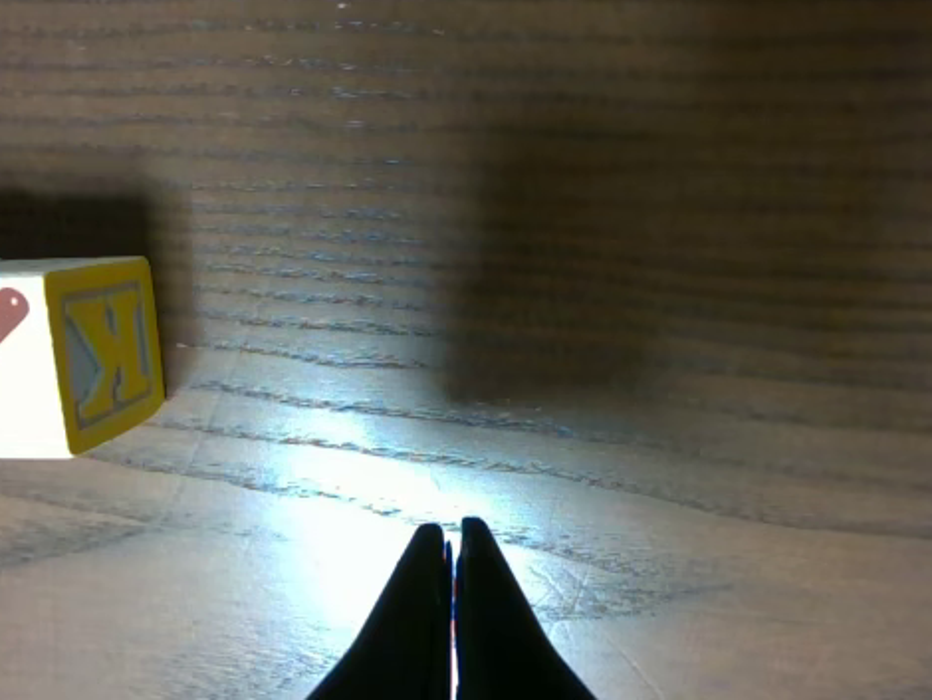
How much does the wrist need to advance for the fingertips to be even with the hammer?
Something like 1.7 centimeters.
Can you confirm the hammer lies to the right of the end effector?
No.
